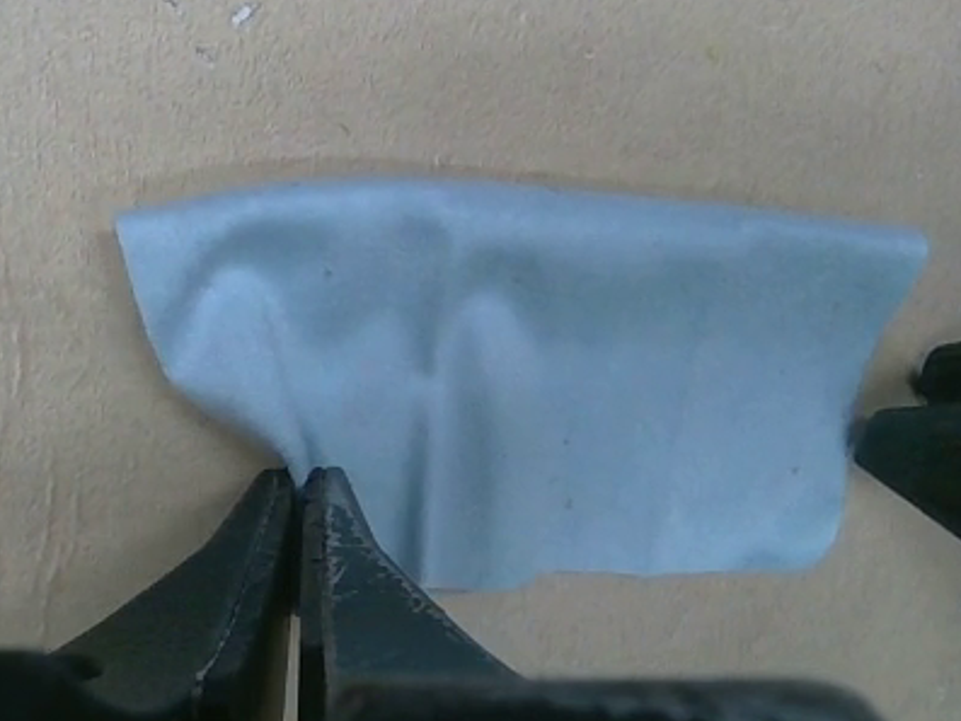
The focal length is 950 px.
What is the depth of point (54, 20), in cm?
13.4
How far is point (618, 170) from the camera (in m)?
0.16
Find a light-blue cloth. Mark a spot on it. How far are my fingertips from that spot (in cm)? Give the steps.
Where the fingertips would meet: pixel (301, 488), depth ≈ 14.8 cm
Light-blue cloth: pixel (553, 381), depth ≈ 16.0 cm
Ahead = object depth - fingertip depth = 16.0 - 14.8 = 1.2 cm
Right of the fingertips ≈ 4.2 cm
Down from the fingertips ≈ -1.6 cm
Total distance = √(ahead² + right² + down²) = √(1.2² + 4.2² + (-1.6)²) = 4.7 cm
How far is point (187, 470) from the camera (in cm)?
14.9
